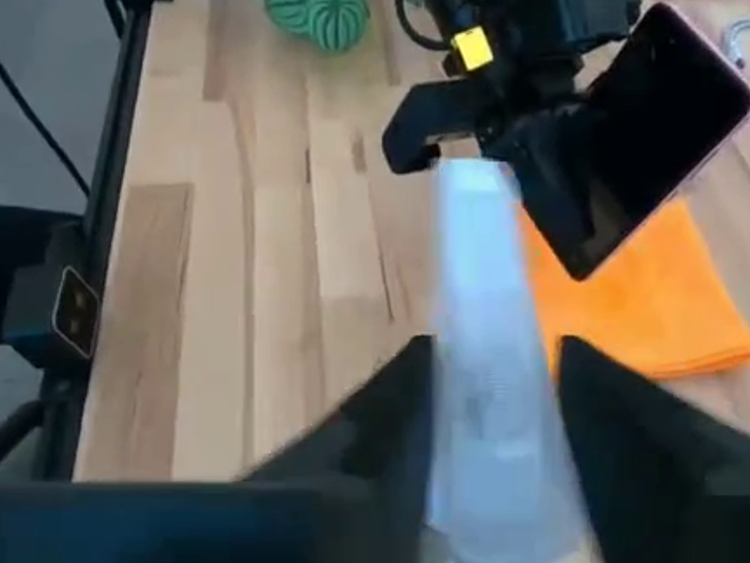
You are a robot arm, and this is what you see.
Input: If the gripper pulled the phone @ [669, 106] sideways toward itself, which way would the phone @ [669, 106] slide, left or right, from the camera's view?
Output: Left
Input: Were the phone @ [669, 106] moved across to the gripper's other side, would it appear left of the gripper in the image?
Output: Yes
